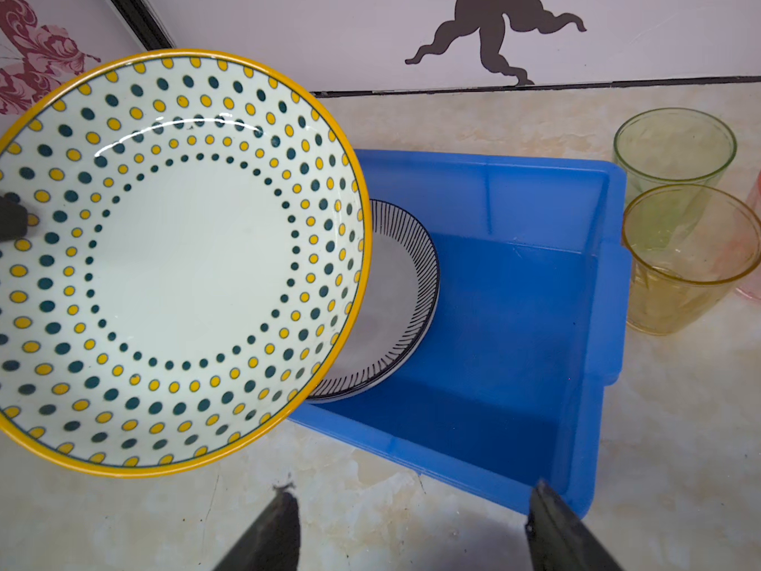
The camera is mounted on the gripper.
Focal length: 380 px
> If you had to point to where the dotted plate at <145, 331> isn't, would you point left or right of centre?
Right
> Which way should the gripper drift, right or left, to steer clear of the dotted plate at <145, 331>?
Right
